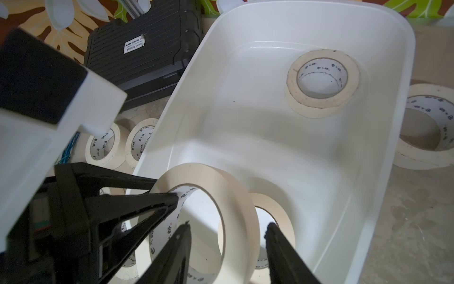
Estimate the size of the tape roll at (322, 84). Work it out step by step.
Physical span ≈ 12.1 cm
Edge pixels: (318, 118), (326, 49)
Span in pixels = √((326 − 318)² + (118 − 49)²) = 69 px
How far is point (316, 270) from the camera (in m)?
0.218
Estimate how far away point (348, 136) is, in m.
0.271
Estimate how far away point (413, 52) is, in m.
0.204
